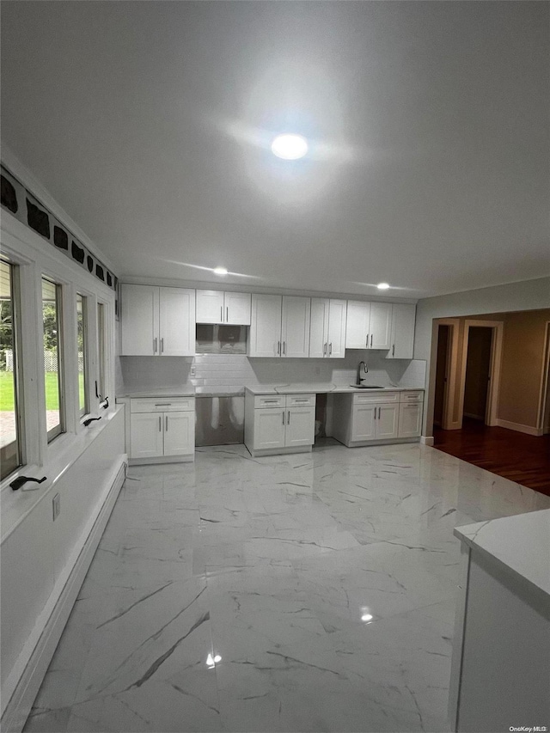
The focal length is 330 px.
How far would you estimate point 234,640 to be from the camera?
5.76ft

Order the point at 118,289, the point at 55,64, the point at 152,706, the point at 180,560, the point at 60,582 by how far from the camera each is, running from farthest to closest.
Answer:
the point at 118,289, the point at 180,560, the point at 60,582, the point at 152,706, the point at 55,64

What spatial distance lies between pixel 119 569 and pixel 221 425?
2840mm

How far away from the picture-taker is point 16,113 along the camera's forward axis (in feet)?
3.92

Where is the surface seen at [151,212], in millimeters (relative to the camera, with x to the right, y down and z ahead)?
(-783, -976, 2119)

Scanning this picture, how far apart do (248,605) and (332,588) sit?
55 centimetres

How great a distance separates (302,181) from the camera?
5.34 feet

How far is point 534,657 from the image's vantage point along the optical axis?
3.32 feet

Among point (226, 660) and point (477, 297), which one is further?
point (477, 297)

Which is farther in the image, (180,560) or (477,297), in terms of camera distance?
(477,297)

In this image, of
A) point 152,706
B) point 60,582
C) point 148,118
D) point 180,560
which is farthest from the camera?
point 180,560

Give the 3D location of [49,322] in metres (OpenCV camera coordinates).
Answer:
(-1.54, -0.30, 2.28)

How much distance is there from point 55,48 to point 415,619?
9.56 feet

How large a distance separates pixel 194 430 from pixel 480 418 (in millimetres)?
6307

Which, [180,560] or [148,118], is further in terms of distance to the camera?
[180,560]

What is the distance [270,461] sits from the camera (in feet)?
14.7

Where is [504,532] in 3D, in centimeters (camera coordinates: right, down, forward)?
(87, 63, 126)

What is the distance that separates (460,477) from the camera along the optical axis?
4133mm

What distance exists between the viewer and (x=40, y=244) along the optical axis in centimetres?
179

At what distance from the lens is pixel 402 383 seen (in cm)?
592

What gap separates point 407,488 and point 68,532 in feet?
10.7

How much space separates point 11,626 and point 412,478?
3.86 meters

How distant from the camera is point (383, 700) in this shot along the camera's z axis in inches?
58.6
